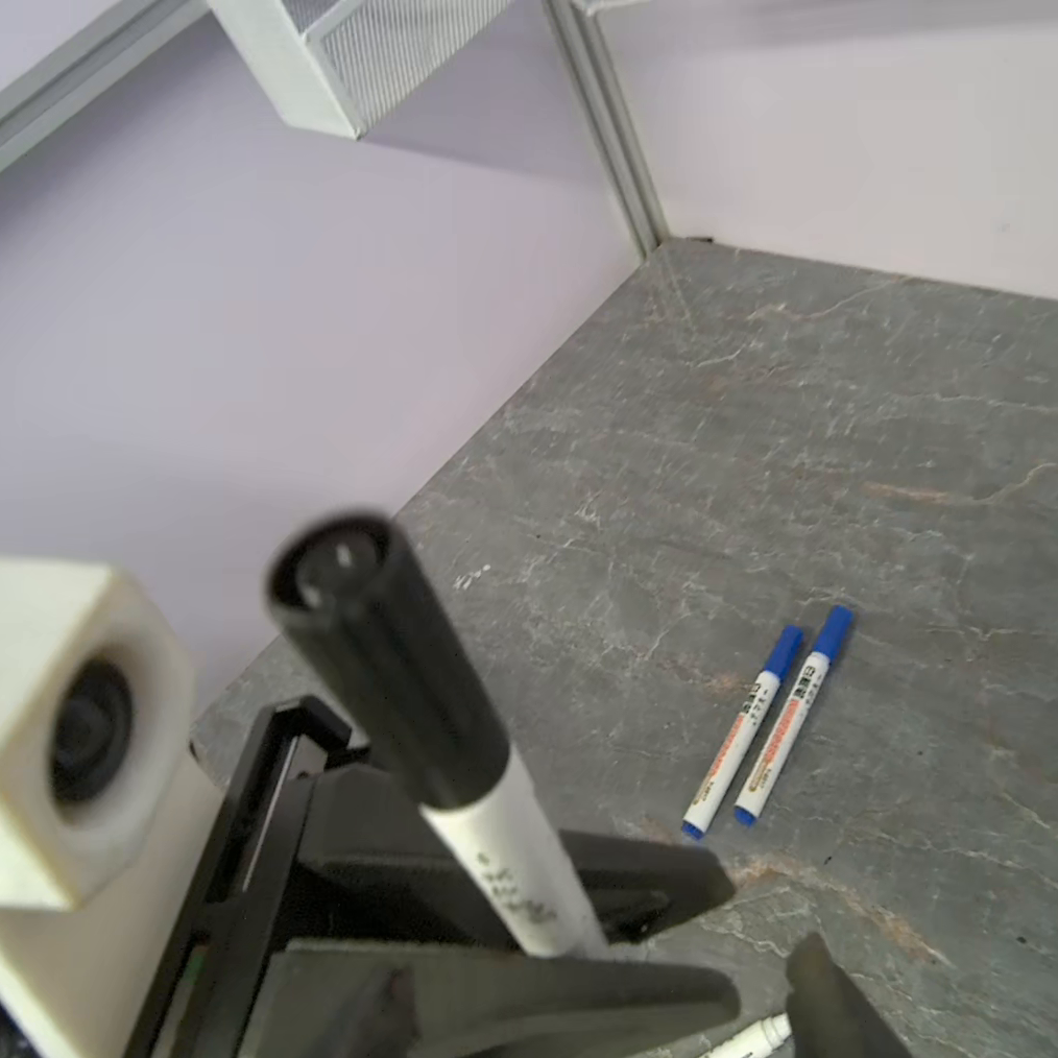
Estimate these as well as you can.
If you stood beside the camera facing the same way as the lens, which side is the black cap at pixel (357, 610) on, right or left? Left
To centre the black cap at pixel (357, 610) by extending the frame, which side should I extend, right or left? Left
